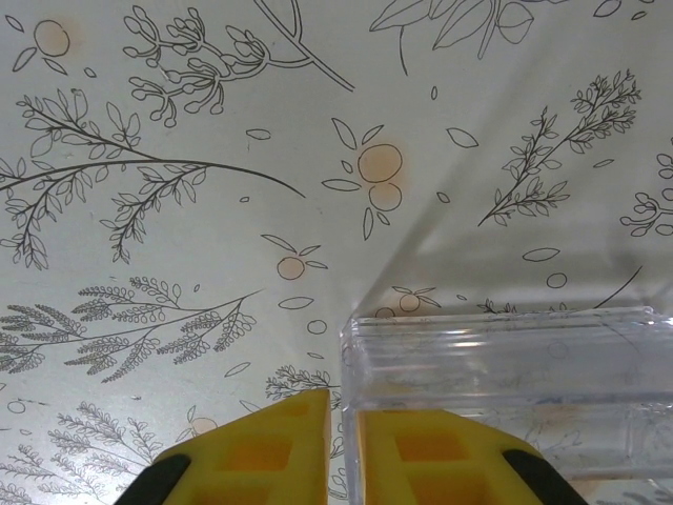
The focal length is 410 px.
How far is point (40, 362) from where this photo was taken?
0.472ft

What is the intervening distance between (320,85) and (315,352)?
0.086m

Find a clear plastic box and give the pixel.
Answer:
(505, 389)

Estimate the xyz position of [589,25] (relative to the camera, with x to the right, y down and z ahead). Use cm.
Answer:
(6.6, -6.0, 10.7)

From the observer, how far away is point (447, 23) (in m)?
0.107

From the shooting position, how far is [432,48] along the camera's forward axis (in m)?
0.109

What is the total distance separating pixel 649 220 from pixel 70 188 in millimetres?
177

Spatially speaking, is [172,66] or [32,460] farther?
[32,460]

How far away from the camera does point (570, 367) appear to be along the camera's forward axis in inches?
5.59

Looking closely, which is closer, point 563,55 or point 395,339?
point 563,55

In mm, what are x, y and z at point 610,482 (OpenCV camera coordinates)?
(103, 88, 155)

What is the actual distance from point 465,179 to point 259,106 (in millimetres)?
63

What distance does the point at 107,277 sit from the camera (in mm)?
132

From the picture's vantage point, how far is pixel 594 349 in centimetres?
14.0

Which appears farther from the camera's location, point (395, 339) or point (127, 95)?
point (395, 339)

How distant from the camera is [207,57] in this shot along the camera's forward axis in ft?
0.361

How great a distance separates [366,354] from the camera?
135 millimetres

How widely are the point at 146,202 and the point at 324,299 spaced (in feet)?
0.205
